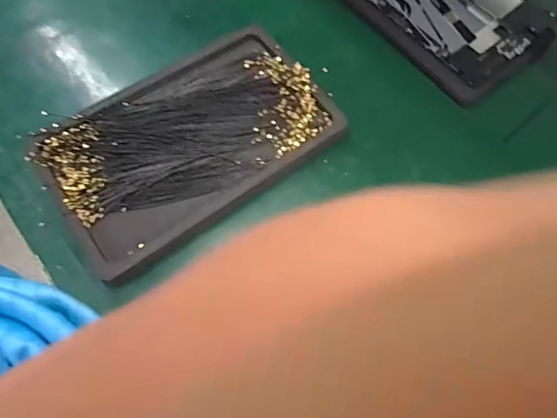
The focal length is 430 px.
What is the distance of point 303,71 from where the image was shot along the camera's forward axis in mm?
399

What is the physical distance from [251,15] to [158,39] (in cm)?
9.9

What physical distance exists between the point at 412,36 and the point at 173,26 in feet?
0.833

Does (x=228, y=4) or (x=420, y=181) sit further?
(x=228, y=4)

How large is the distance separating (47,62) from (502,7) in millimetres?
484

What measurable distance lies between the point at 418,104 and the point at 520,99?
0.108 meters

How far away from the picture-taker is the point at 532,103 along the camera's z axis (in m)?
0.405

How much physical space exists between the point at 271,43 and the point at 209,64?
0.215 ft

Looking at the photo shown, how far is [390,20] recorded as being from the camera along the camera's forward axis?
0.441 m

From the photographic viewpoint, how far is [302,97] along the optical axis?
15.53 inches

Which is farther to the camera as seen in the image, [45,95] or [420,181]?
[45,95]

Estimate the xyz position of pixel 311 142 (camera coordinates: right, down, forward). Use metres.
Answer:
(0.031, -0.062, 0.383)

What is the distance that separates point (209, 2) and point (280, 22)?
0.090 m

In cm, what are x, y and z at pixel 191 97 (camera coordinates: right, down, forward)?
(-7.9, -10.5, 39.9)

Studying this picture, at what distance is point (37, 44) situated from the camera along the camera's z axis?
0.441 metres

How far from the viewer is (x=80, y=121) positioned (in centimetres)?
35.9

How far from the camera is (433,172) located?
0.389 m

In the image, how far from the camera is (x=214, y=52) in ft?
1.391

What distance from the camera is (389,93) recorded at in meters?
0.407

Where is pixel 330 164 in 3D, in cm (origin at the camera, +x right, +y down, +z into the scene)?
(5.0, -4.3, 38.8)

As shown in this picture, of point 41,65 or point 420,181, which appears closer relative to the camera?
point 420,181
